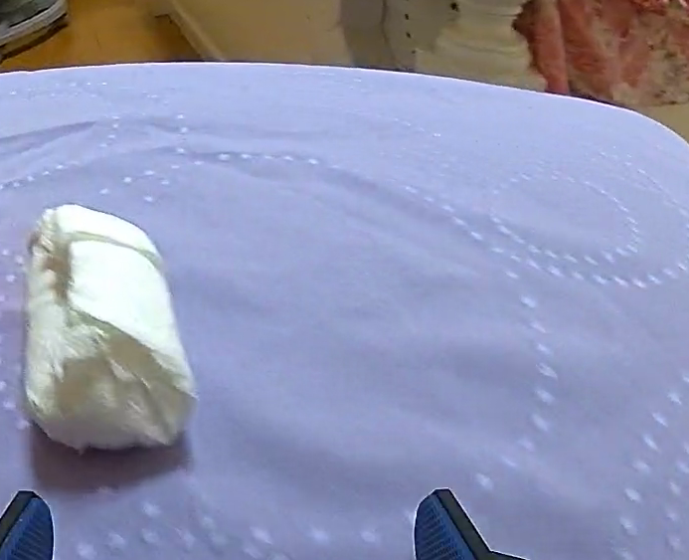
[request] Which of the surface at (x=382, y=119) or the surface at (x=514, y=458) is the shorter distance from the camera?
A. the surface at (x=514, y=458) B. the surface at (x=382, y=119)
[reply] A
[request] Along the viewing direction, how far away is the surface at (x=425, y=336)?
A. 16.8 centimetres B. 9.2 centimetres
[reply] A
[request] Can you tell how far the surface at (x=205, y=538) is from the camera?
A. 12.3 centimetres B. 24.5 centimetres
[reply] A
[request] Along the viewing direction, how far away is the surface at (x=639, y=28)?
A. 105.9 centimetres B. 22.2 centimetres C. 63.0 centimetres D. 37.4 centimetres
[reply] C
